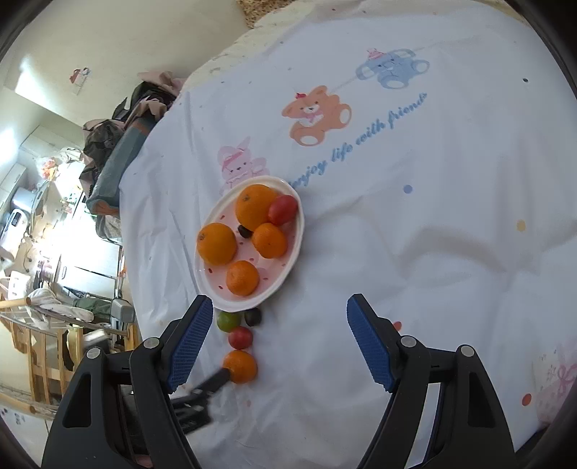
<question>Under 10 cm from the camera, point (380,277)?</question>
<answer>No.</answer>
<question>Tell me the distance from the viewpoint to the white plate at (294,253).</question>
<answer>About 24.4 cm from the camera.</answer>
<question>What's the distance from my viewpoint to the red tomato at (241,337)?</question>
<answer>About 25.3 cm.</answer>
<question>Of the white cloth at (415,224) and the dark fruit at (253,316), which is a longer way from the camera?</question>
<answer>Farther: the dark fruit</answer>
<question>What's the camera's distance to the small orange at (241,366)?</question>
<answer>The camera is 23.0 cm from the small orange at (241,366).</answer>
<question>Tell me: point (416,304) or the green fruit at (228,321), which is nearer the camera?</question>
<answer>Point (416,304) is the nearer one.</answer>
